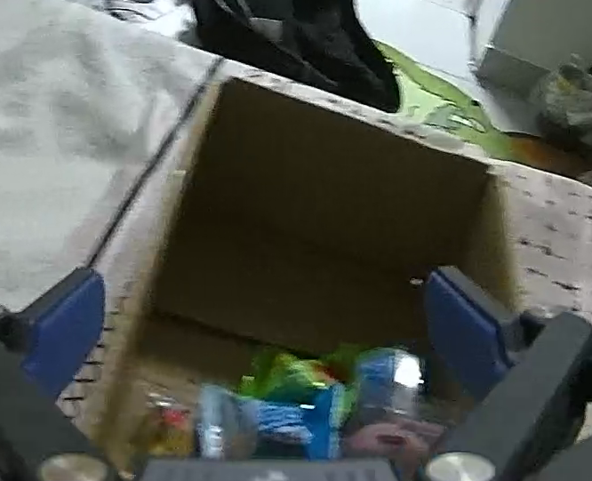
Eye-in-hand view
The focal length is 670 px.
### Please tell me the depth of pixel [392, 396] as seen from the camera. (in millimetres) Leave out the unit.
296

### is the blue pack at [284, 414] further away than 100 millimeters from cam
yes

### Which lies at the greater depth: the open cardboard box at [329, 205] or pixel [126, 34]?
pixel [126, 34]

